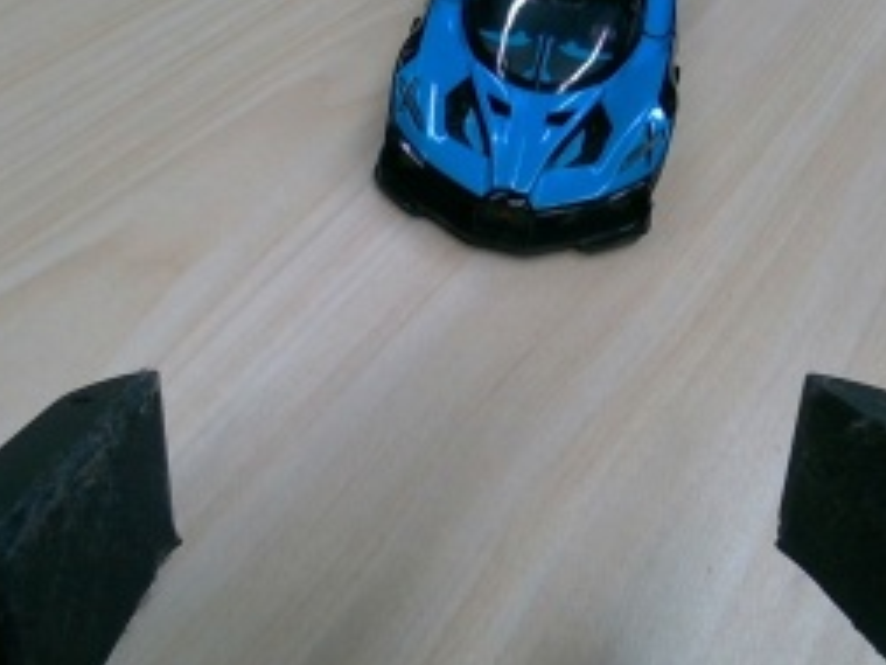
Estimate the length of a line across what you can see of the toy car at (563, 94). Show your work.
Actual size ≈ 6.6 cm
Endpoints: (394, 86), (674, 100)
Size in pixels = √((674 - 394)² + (100 - 86)²) = 280 px
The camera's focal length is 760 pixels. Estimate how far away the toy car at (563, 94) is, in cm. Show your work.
Distance from the camera = focal length · actual size / size in pixels = 760 · 6.6 / 280 = 17.9 cm
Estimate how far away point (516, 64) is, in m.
0.181
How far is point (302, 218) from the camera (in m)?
0.184
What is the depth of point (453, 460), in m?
0.150
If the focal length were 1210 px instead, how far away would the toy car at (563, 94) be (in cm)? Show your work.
Distance from the camera = focal length · actual size / size in pixels = 1210 · 6.6 / 280 = 28.5 cm
